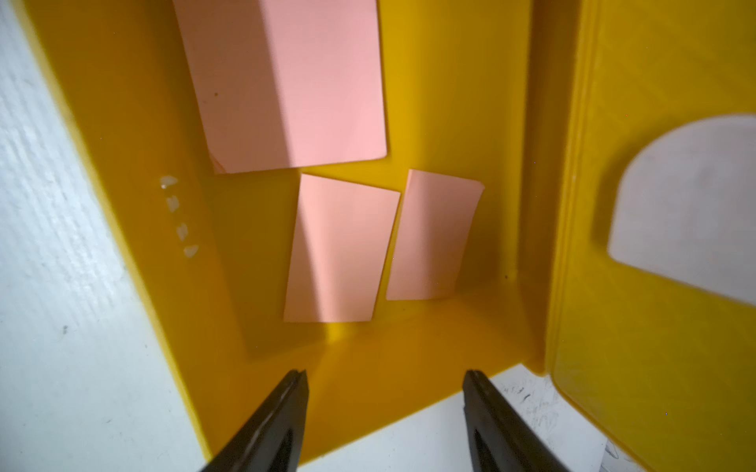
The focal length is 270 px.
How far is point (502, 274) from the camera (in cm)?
20.5
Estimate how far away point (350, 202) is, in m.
0.145
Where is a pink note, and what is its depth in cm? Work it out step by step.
Position in the image: (442, 199)
Edge pixels: (424, 299), (447, 175)
Size in pixels = sqrt((447 - 424)^2 + (299 - 175)^2) = 126 px
Actual size ≈ 7.8 cm
Distance from the camera = focal length * actual size / size in pixels = 270 * 7.8 / 126 = 16.7 cm
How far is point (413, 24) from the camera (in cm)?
13.1
